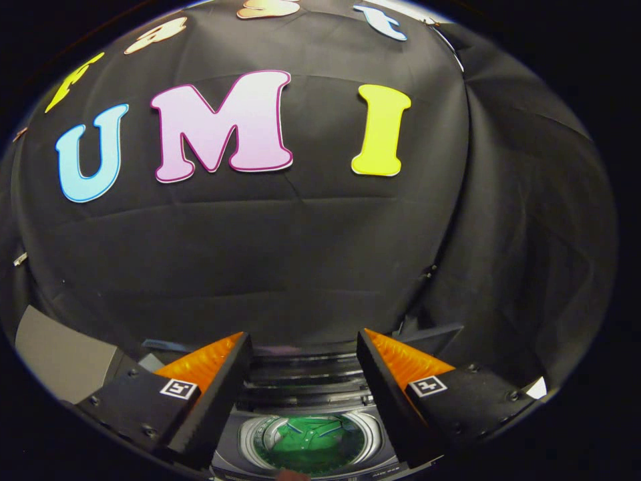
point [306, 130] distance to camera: 47.0 cm
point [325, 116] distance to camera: 46.0 cm
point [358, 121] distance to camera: 48.2 cm
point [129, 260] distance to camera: 50.1 cm
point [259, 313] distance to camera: 72.2 cm
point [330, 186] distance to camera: 55.9 cm
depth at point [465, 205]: 64.3 cm
